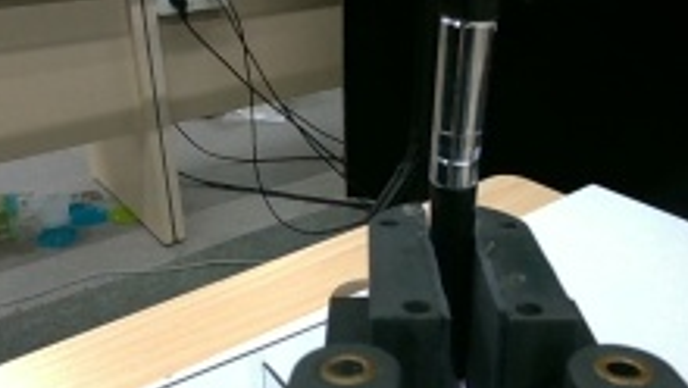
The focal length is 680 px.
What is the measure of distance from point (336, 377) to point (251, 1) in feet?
5.305

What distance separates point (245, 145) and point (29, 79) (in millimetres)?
934

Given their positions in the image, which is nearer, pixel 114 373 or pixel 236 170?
pixel 114 373

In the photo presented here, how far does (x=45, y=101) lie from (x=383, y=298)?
1494mm

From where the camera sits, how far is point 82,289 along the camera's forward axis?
1581 mm

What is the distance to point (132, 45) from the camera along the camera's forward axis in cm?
148.2

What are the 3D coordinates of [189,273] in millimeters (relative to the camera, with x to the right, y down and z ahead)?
(-363, 190, 1627)

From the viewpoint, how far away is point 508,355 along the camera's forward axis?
0.253ft

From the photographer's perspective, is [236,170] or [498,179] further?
[236,170]

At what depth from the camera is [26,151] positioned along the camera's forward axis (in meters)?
1.453

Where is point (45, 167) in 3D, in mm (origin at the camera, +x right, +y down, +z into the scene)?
(-905, -79, 2129)

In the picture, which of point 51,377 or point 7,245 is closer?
point 51,377

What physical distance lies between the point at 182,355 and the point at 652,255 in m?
0.337

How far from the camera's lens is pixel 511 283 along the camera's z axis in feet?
0.277

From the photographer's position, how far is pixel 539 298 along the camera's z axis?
0.263 feet

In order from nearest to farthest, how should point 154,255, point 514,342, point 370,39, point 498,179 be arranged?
point 514,342, point 498,179, point 370,39, point 154,255

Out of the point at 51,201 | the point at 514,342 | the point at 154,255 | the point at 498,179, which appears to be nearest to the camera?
the point at 514,342

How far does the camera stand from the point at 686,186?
3.283 ft

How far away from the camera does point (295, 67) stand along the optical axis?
5.733 feet

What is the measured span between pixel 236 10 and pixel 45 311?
79.0 cm

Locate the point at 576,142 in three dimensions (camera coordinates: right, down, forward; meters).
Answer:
(0.402, -0.089, 1.148)

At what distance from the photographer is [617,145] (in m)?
1.084

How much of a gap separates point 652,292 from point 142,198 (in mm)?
1516
